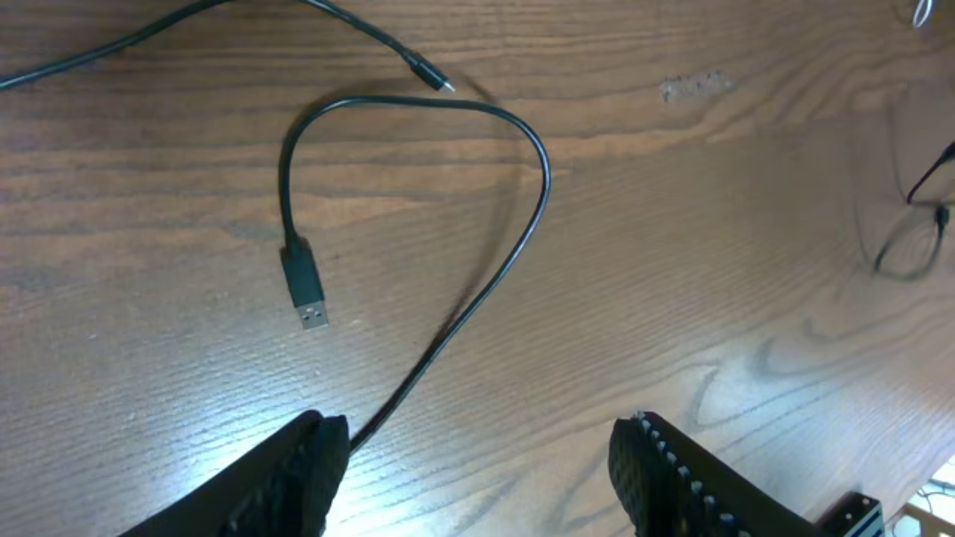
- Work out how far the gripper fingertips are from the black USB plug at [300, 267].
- 178 mm
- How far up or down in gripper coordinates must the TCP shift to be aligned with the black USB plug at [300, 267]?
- 35 mm down
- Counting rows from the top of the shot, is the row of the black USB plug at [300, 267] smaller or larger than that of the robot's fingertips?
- smaller
